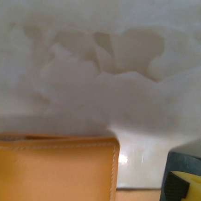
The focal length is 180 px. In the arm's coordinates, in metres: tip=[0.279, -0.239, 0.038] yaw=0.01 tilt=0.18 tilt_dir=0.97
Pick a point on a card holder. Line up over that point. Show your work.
Card holder: pixel (52, 178)
Spot straight below the gripper: (73, 166)
Gap right in the picture ≈ -0.012 m
Gap up in the picture ≈ -0.007 m
Picture right, in the arm's axes = (cos(yaw), sin(yaw)) = (cos(0.01), sin(0.01)) = (1.000, 0.010)
Picture up, in the arm's axes = (-sin(yaw), cos(yaw)) = (-0.010, 1.000)
Move = gap right × picture right + gap up × picture up = -0.012 × (1.000, 0.010) + (-0.007) × (-0.010, 1.000) = (-0.012, -0.007) m
Target = tip + move = (0.279, -0.239) + (-0.012, -0.007) = (0.267, -0.246) m
Distance to move = √((-0.012)² + (-0.007)²) = 0.014 m
Already lined up (within 0.02 m)? 0.014 < 0.02, so yes
